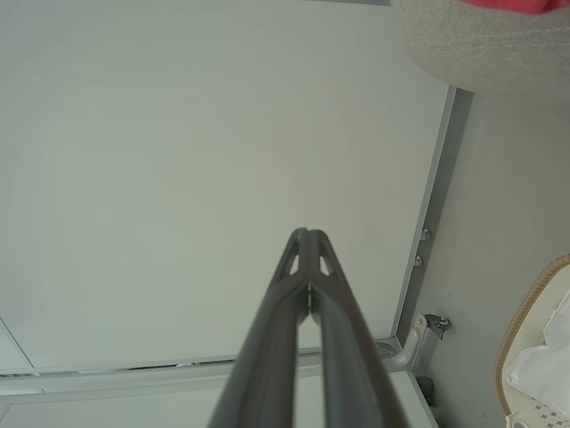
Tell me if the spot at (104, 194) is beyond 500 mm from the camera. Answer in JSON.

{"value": true}

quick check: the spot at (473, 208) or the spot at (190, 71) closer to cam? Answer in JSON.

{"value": "spot at (190, 71)"}

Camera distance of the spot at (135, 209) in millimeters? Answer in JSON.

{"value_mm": 693}

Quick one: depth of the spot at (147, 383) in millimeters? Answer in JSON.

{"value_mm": 889}

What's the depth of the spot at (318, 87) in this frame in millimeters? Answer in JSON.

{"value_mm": 606}

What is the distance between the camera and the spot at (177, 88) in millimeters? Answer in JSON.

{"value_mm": 588}

